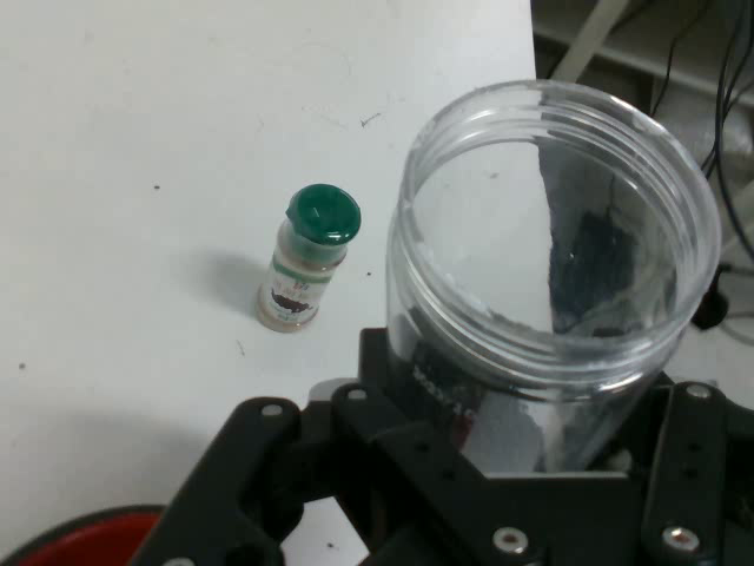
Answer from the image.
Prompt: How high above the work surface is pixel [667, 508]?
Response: Its height is 0.294m.

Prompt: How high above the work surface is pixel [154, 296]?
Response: Its height is 0.000m.

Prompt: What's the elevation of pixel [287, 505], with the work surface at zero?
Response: Its height is 0.244m.

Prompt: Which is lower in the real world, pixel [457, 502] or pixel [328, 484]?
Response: Pixel [328, 484] is lower.

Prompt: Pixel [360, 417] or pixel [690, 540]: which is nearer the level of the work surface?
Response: Pixel [360, 417] is lower.

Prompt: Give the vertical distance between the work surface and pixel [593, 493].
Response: Its height is 0.283m.

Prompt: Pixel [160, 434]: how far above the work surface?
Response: Its height is 0.000m.

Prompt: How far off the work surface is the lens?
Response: It's 0.384m up.

